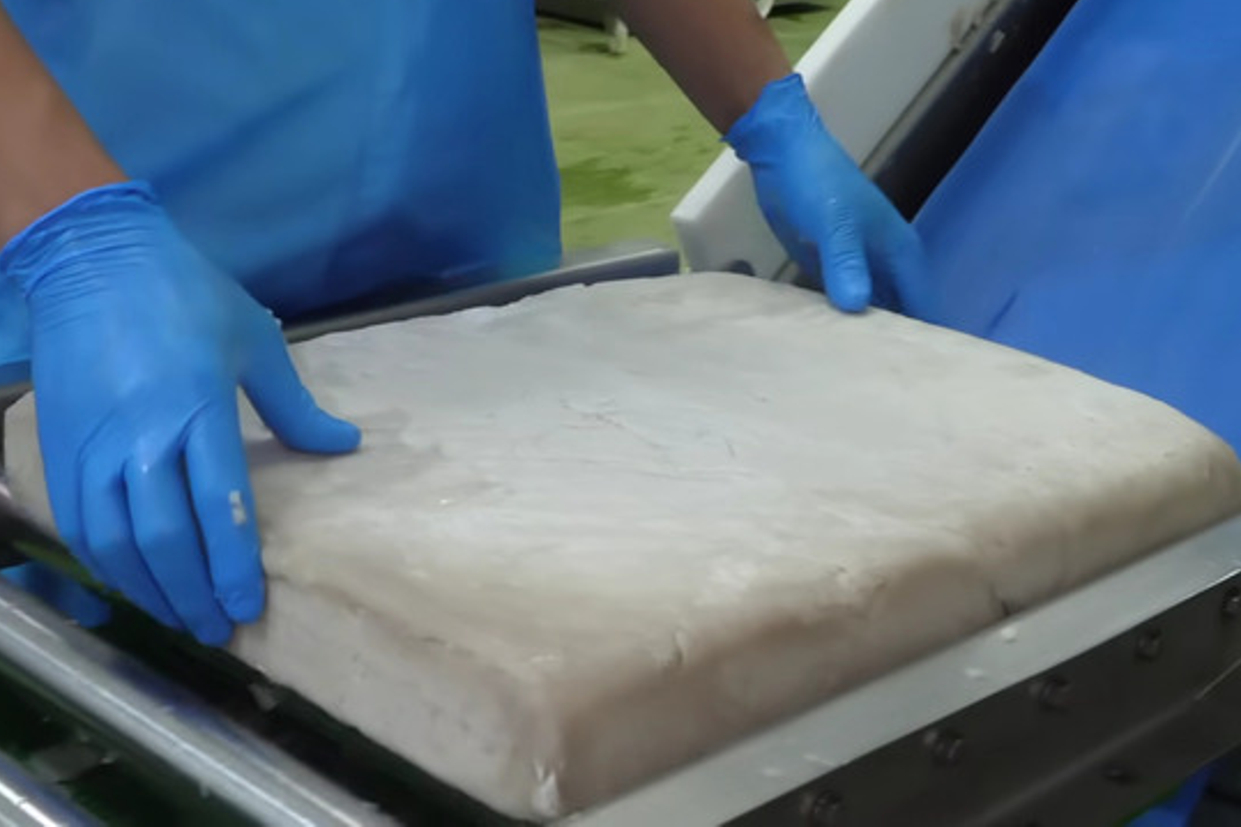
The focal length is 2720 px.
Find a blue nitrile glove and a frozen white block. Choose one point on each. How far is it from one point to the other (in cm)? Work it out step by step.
Blue nitrile glove: pixel (155, 404), depth ≈ 116.5 cm
Frozen white block: pixel (678, 524), depth ≈ 113.0 cm
Difference across the image ≈ 22.6 cm
Depth difference = 116.5 - 113.0 = 3.5 cm
Distance = √(difference across the image² + depth difference²) = √(22.6² + 3.5²) = 22.9 cm
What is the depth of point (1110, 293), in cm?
171.4
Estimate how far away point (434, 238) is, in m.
1.596
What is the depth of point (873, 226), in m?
1.577
